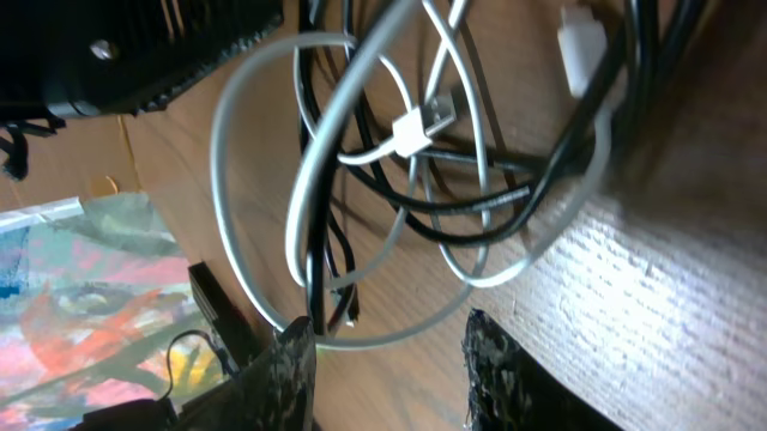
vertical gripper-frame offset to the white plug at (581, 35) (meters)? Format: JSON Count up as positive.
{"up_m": 0.072}

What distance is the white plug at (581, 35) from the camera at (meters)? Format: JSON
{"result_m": 0.096}

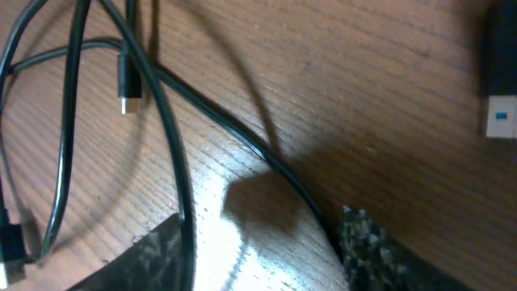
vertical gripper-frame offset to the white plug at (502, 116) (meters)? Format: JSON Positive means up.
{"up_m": 0.045}

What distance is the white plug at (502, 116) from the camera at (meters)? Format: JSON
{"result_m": 0.081}

